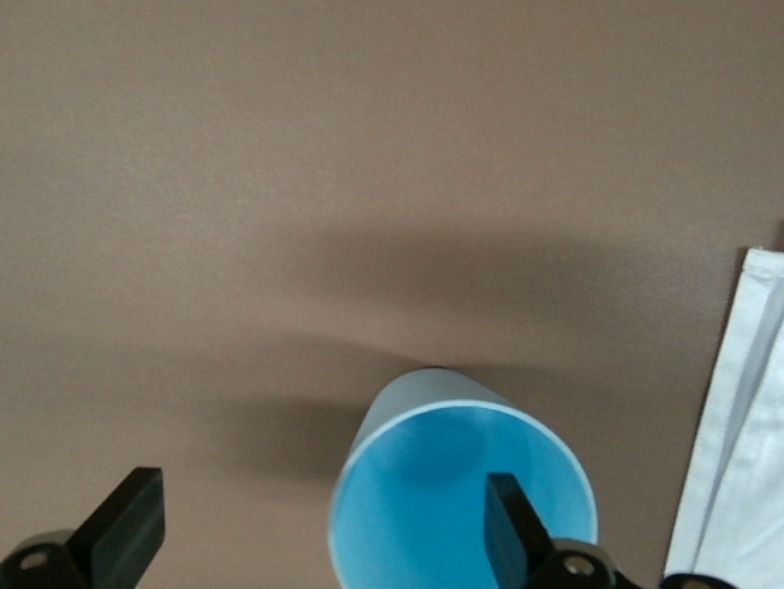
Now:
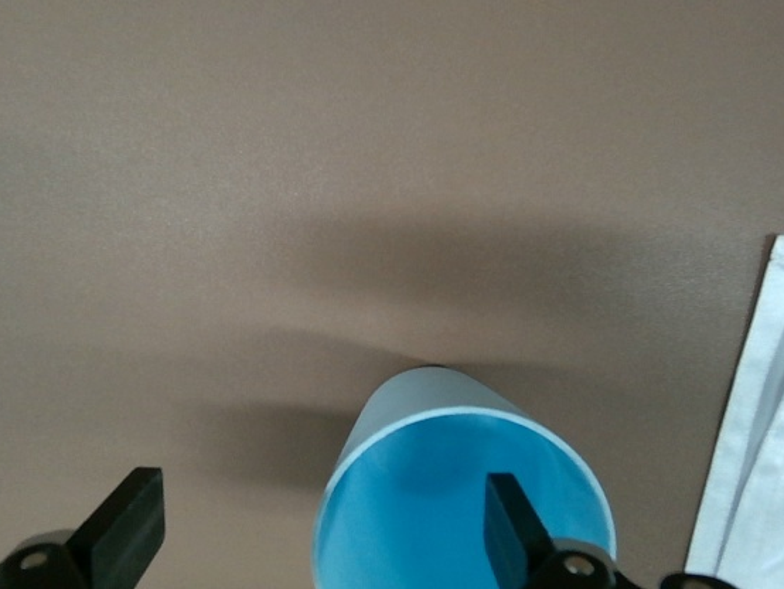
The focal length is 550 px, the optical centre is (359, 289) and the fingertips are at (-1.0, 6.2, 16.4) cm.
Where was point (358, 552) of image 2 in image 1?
[370, 541]
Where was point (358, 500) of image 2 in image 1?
[368, 491]
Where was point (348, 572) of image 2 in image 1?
[361, 559]
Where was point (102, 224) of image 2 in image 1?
[130, 236]
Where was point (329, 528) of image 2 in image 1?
[341, 518]
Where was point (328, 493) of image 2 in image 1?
[339, 484]
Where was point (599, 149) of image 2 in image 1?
[586, 169]
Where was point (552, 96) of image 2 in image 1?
[544, 121]
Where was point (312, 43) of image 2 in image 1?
[324, 72]
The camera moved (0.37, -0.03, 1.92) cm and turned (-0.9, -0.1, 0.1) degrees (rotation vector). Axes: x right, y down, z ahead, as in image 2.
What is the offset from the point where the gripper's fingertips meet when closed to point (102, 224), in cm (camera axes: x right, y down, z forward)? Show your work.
Same point in image 1: (130, 236)
Lens distortion: small
With the camera's turn undone = (130, 236) rotated by (0.9, 0.1, -0.1) degrees = (131, 228)
Shift in x = 131 - 102 = 29 px
Pixels from centre = 131 - 359 = -228 px
Depth = (focal length * move right - pixels from centre * move ahead) / shift = (550 * 0.37 - (-228) * 1.92) / 29 = (203.5 - (-437.76)) / 29 = 641.26 / 29 = 22.1 cm
Right of the camera = (x - centre x) * depth / focal length = (102 - 359) * 22.1 / 550 = -10.3 cm
Down from the camera = (y - centre y) * depth / focal length = (224 - 289) * 22.1 / 550 = -2.6 cm
From the fingertips = (right, down, depth) - fingertips = (-10.3, -2.6, 22.1) - (-1.0, 6.2, 16.4) = (-9.3, -8.8, 5.7) cm
Between the fingers? no
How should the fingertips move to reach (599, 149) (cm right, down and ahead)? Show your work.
Same point in image 1: (586, 169)
Lens distortion: small
With the camera's turn undone = (586, 169) rotated by (0.9, 0.1, -0.1) degrees = (588, 159)
Shift in x = 588 - 599 = -11 px
Pixels from centre = 588 - 359 = 229 px
Depth = (focal length * move right - pixels from centre * move ahead) / shift = (550 * 0.37 - 229 * 1.92) / (-11) = (203.5 - 439.68) / (-11) = -236.18 / (-11) = 21.5 cm
Right of the camera = (x - centre x) * depth / focal length = (599 - 359) * 21.5 / 550 = 9.4 cm
Down from the camera = (y - centre y) * depth / focal length = (149 - 289) * 21.5 / 550 = -5.5 cm
From the fingertips = (right, down, depth) - fingertips = (9.4, -5.5, 21.5) - (-1.0, 6.2, 16.4) = (10.4, -11.7, 5.1) cm
Between the fingers? no
